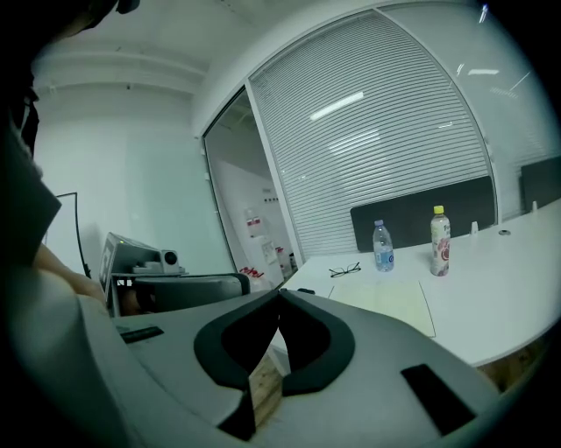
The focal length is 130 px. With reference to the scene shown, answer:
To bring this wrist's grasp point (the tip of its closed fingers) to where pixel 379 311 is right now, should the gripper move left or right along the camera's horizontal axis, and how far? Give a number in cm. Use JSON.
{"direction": "right", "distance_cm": 25.9}

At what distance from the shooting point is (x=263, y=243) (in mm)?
1932

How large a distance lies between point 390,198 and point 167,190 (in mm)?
1740

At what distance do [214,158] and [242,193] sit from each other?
70.8cm

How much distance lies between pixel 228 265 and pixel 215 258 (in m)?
0.18

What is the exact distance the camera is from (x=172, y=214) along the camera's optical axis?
105.4cm

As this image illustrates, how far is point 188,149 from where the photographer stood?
4.058ft

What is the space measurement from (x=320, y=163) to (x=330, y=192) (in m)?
0.18

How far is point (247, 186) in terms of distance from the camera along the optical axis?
2209mm

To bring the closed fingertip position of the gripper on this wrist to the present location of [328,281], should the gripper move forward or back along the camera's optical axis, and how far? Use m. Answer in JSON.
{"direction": "forward", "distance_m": 0.391}

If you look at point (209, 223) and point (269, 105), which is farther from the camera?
point (209, 223)

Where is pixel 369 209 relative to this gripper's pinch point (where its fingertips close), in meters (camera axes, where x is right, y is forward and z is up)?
(0.427, 0.461, 0.125)

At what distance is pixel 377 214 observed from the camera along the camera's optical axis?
1.805ft

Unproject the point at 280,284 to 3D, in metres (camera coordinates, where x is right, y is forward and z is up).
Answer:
(-0.018, 2.019, -0.973)

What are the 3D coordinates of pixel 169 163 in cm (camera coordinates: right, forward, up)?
(-117.4, 106.3, 64.2)

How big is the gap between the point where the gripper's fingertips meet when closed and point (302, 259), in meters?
0.81

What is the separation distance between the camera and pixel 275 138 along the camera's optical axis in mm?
819

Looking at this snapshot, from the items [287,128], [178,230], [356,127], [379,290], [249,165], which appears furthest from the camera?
[249,165]

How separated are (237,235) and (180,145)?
137.6 centimetres

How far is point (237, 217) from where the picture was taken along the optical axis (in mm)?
1923

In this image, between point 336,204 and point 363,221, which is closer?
point 363,221

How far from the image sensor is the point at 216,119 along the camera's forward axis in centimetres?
116.6

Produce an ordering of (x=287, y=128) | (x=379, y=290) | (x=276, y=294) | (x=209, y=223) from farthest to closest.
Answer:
(x=209, y=223)
(x=287, y=128)
(x=379, y=290)
(x=276, y=294)

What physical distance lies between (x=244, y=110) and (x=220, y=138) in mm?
705

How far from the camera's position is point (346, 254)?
2.298 feet

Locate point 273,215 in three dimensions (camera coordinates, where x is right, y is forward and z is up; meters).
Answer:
(-0.160, 2.598, 0.173)

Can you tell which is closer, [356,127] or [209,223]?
[356,127]
